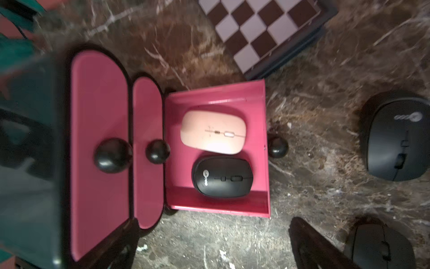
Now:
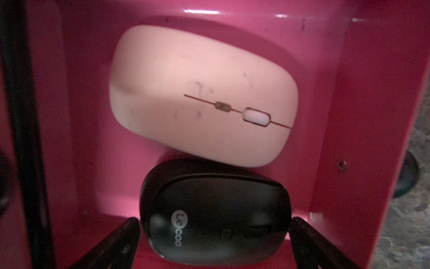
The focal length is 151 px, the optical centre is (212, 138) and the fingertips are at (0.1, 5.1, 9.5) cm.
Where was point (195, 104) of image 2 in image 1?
[208, 132]
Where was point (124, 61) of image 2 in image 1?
[185, 122]
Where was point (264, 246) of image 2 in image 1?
[242, 186]
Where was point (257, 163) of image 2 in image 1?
[232, 151]
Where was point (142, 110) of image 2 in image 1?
[191, 136]
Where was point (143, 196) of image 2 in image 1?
[192, 169]
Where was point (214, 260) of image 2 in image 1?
[220, 191]
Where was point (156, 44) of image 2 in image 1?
[195, 116]
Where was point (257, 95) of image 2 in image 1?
[228, 127]
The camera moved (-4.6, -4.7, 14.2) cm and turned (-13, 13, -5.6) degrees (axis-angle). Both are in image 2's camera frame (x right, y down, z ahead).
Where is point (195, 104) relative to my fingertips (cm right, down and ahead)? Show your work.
In image 1: (208, 132)
Lens distortion: small
Corrected for the turn = (208, 132) rotated by (13, -13, 5.6) degrees = (174, 94)
Shift in x = 174 − 195 = -21 px
Pixels from centre = 174 − 212 = -38 px
Depth = (focal length × move right − pixels from centre × move ahead) / shift = (151 × (-4.6) − (-38) × 14.2) / (-21) = (-694.6 − (-539.6)) / (-21) = -155 / (-21) = 7.4 cm
Right of the camera ≈ -0.8 cm
Down from the camera ≈ -1.5 cm
From the fingertips = (right, down, depth) − fingertips = (-0.8, -1.5, 7.4) − (0.1, 5.1, 9.5) = (-0.9, -6.6, -2.1) cm
Would the fingertips close on that exact spot? no
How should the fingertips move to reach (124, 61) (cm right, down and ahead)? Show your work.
In image 1: (185, 122)
Lens distortion: small, but non-square pixels can throw off triangulation
Estimated depth ≈ 8.2 cm
Right of the camera ≈ -4.8 cm
Down from the camera ≈ -3.9 cm
From the fingertips = (right, down, depth) − fingertips = (-4.8, -3.9, 8.2) − (0.1, 5.1, 9.5) = (-4.9, -9.0, -1.3) cm
Would the fingertips close on that exact spot? no
